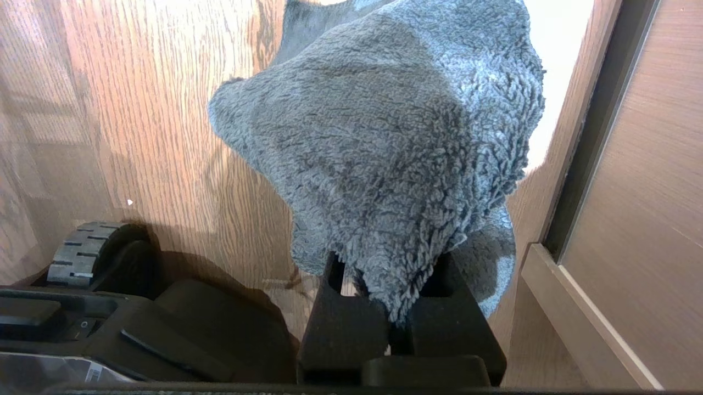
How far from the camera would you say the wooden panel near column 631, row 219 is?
approximately 34.0cm

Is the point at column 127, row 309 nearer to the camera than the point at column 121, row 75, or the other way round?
the point at column 127, row 309

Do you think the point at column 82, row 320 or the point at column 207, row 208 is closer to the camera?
the point at column 82, row 320

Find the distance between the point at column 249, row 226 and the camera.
approximately 51.7cm

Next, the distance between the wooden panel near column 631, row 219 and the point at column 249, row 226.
approximately 46.0cm

